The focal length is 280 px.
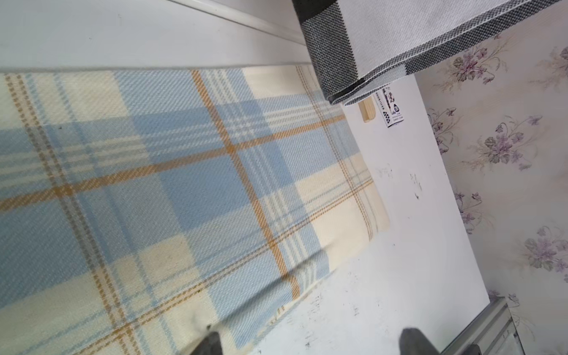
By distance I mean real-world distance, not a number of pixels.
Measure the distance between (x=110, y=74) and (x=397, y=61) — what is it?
0.819 feet

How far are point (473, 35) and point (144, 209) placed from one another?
321 mm

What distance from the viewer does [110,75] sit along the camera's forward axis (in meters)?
0.246

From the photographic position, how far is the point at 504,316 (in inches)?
23.08

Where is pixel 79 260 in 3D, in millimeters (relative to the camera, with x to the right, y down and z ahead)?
(-134, 52, 205)

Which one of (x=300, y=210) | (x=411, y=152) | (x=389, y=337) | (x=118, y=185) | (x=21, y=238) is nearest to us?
(x=21, y=238)

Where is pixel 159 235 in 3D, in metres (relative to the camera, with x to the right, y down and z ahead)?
(-0.095, 0.043, 0.235)

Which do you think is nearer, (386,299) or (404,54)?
(404,54)

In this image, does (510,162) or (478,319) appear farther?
(510,162)

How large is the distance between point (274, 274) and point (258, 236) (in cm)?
3.9

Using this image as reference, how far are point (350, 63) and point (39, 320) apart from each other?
0.302m

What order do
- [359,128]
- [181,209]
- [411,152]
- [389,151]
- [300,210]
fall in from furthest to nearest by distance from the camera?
[411,152], [389,151], [359,128], [300,210], [181,209]

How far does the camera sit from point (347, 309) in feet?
1.094

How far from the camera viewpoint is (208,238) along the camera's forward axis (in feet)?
0.839

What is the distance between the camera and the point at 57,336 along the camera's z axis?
19.4 centimetres

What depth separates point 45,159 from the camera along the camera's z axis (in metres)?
0.209

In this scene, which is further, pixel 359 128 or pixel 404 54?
pixel 359 128

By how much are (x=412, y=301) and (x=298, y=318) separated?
224 mm

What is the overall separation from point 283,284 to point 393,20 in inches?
10.35

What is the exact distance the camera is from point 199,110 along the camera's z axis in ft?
0.951

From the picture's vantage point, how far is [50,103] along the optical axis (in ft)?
0.719

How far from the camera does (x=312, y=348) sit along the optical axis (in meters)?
0.292

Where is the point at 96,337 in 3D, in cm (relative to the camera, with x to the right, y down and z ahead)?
(-12.3, 10.0, 20.3)
